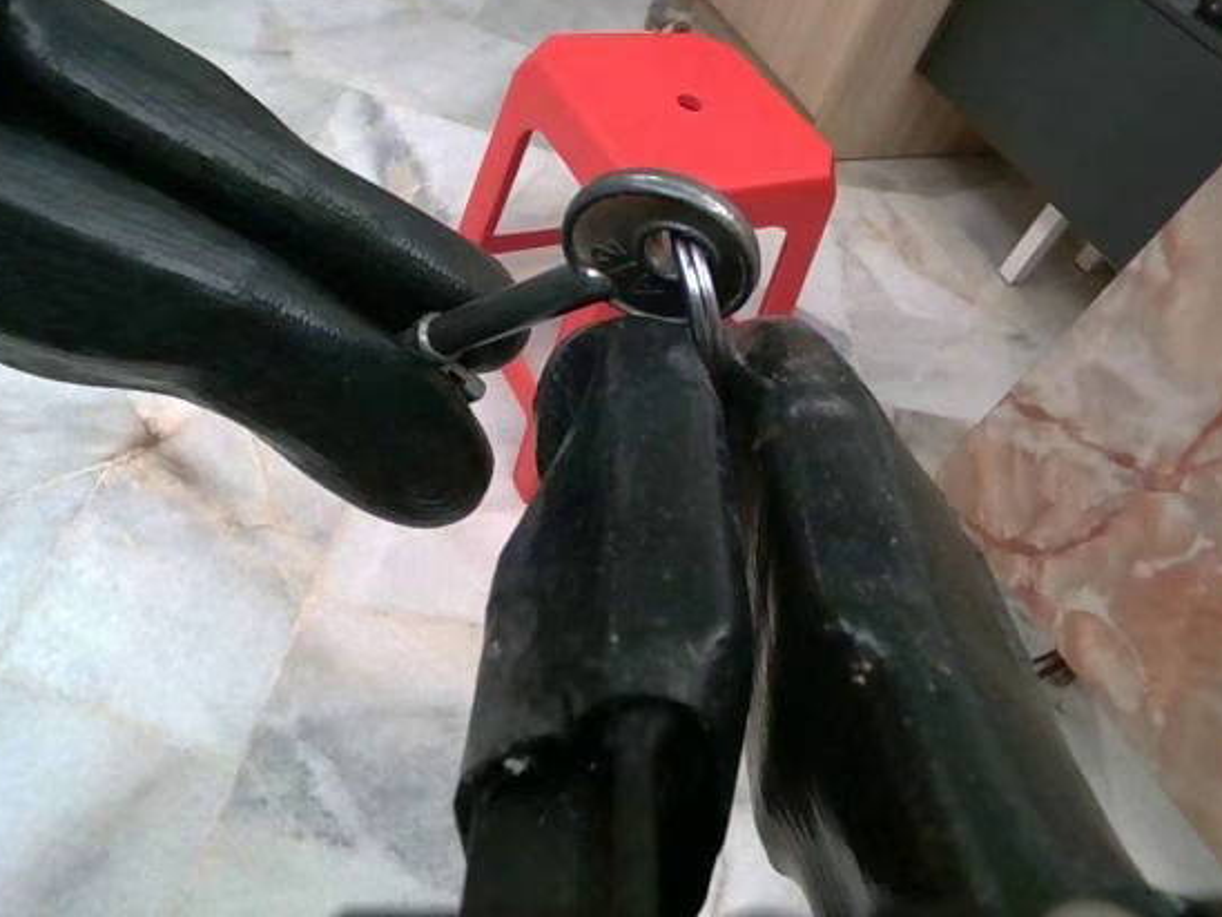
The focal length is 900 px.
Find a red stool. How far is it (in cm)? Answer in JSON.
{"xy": [627, 101], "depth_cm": 85.5}
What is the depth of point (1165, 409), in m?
0.728
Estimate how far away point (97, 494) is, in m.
0.872
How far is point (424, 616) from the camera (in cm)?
88.9
